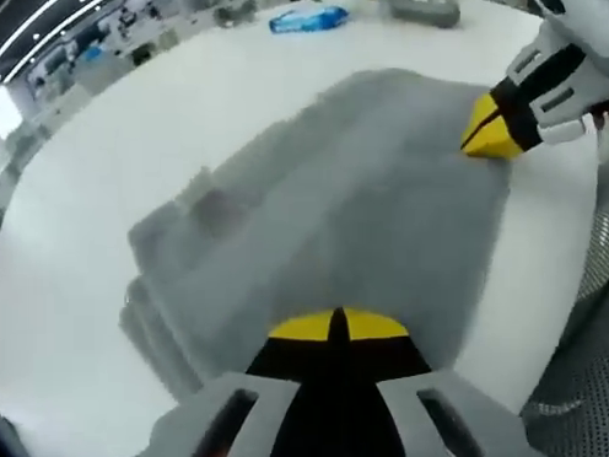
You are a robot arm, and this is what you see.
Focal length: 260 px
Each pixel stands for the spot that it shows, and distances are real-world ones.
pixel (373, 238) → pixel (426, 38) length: 436 millimeters
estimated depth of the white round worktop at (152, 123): 317 millimeters
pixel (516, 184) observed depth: 148 millimeters
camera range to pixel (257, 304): 134 millimeters
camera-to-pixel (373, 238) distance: 144 millimeters
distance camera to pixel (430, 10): 353 millimeters
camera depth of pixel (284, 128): 230 millimeters
